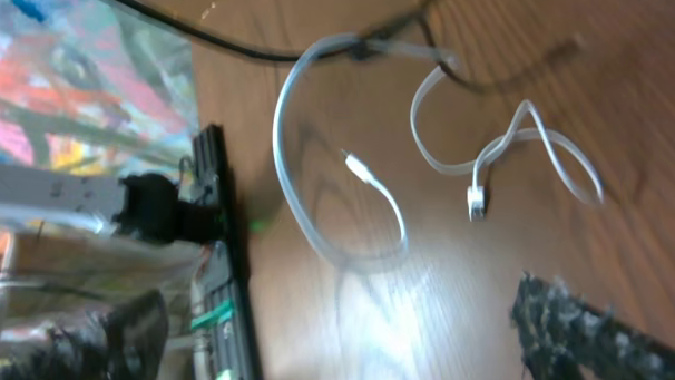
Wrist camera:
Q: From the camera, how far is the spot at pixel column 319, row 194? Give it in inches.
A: 19.0 inches
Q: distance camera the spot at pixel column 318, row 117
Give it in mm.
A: 523 millimeters
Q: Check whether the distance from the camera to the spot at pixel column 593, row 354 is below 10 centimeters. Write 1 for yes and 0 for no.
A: 1
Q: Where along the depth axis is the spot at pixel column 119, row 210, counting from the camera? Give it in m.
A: 0.436 meters
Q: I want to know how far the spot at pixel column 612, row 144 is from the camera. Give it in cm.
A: 30.3 centimeters
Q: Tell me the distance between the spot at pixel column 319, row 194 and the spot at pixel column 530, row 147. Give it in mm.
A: 255 millimeters
